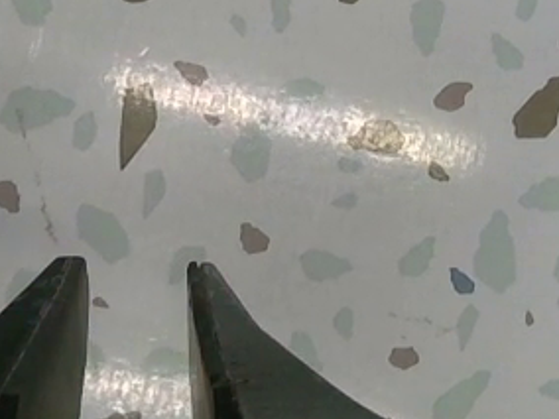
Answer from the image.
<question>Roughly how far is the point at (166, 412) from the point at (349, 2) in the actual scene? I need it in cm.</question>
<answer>14cm.</answer>
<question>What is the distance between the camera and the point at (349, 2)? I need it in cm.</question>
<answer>25cm.</answer>
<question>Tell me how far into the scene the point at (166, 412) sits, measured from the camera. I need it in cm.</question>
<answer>25cm.</answer>
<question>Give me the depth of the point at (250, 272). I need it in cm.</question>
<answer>25cm.</answer>
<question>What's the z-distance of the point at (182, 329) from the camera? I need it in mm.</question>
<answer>245mm.</answer>
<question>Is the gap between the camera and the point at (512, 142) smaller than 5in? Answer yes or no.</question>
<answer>No.</answer>
